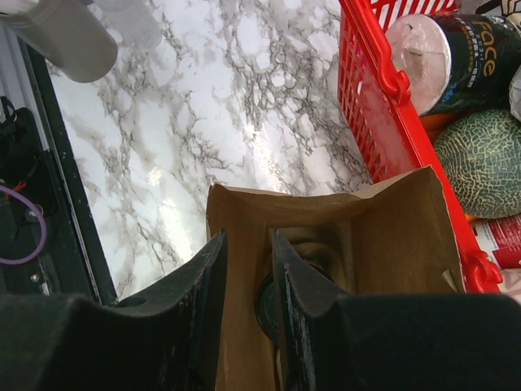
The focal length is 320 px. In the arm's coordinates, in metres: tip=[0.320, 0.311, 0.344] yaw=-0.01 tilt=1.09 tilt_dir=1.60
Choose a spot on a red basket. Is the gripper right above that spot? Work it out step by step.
Red basket: pixel (395, 146)
Where the gripper would land: (275, 258)
Gap right in the image ≈ 0.124 m
Gap up in the image ≈ 0.101 m
Image right, in the arm's axes = (cos(yaw), sin(yaw)) = (cos(-0.01), sin(-0.01)) = (1.000, -0.010)
Image up, in the arm's axes = (-sin(yaw), cos(yaw)) = (0.010, 1.000)
Move = gap right · image right + gap up · image up = 0.124 · (1.000, -0.010) + 0.101 · (0.010, 1.000) = (0.125, 0.100) m
Target = tip + move = (0.320, 0.311) + (0.125, 0.100) = (0.445, 0.411) m
Length of the move = √(0.125² + 0.100²) = 0.160 m
Lined up (within 0.02 m)? 0.160 ≥ 0.02, so no
